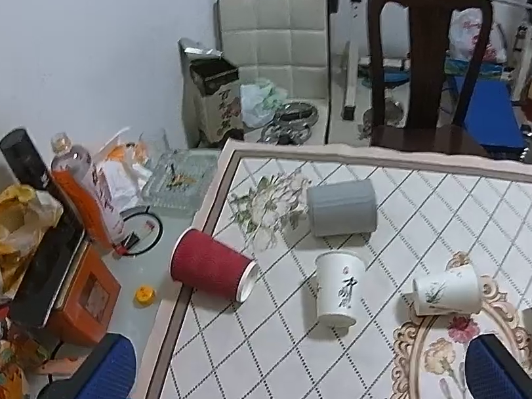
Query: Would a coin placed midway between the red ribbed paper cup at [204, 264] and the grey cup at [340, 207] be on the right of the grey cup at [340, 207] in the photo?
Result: No.
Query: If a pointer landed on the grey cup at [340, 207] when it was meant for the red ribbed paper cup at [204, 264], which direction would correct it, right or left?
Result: Left.
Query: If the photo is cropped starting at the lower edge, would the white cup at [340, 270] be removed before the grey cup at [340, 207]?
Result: Yes.
